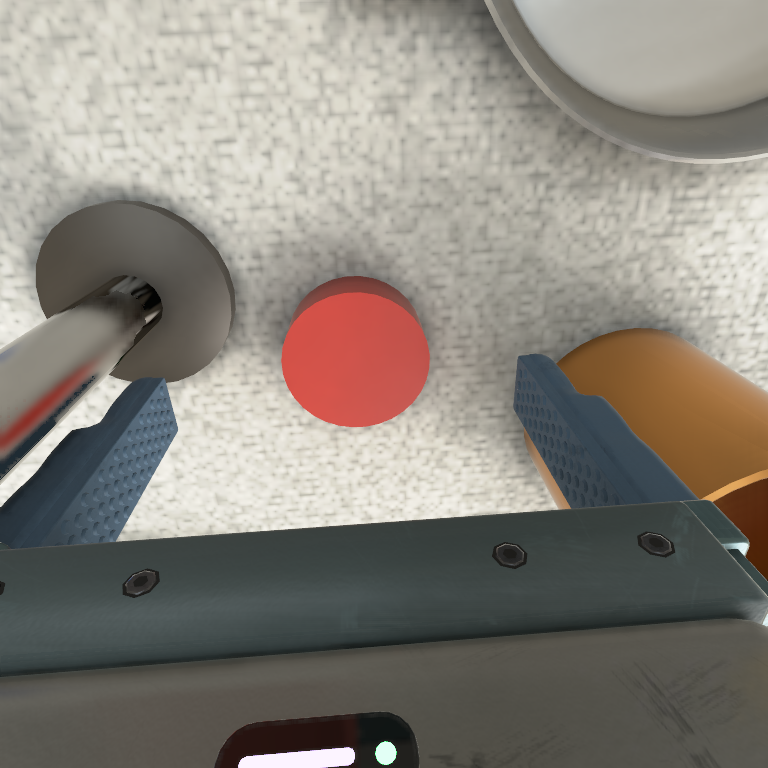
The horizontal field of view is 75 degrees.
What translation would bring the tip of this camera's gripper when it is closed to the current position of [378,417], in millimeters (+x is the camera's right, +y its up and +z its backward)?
(10, -11, -38)

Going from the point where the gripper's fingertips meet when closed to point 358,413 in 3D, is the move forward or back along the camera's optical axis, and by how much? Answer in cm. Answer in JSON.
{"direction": "forward", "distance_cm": 3.7}

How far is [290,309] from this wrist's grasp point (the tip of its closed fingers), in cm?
5.6

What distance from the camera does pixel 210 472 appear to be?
23.5 cm

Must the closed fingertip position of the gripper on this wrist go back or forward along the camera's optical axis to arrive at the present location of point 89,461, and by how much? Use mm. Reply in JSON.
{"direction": "back", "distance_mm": 46}

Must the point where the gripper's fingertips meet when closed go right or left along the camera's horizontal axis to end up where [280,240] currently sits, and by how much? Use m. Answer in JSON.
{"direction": "left", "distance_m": 0.027}

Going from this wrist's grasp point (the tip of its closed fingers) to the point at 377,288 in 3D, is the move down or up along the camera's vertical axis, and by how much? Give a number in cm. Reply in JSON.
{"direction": "up", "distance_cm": 3.8}

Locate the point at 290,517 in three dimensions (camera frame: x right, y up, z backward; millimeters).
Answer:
(-47, -67, -250)

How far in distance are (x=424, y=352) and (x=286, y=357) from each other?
2.03 inches

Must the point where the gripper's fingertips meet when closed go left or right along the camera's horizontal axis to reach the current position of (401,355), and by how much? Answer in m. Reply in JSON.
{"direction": "right", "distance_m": 0.019}

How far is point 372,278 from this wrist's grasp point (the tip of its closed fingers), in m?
0.056

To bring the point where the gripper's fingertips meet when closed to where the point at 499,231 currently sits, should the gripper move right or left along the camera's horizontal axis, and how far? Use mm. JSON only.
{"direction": "right", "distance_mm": 57}

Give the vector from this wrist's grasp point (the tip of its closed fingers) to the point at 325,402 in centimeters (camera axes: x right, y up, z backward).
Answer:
(-1.0, -0.4, -3.3)

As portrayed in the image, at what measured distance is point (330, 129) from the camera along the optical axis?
17.3 cm

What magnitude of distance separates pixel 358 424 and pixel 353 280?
0.186 ft

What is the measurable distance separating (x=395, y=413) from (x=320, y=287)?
0.189 feet

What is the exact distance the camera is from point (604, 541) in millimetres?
71

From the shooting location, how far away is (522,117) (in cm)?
17.5

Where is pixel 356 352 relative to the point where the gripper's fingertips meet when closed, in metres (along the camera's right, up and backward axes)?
(0.002, 0.015, -0.024)

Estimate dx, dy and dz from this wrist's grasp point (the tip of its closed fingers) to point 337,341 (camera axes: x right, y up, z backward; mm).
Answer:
(-5, 19, -22)
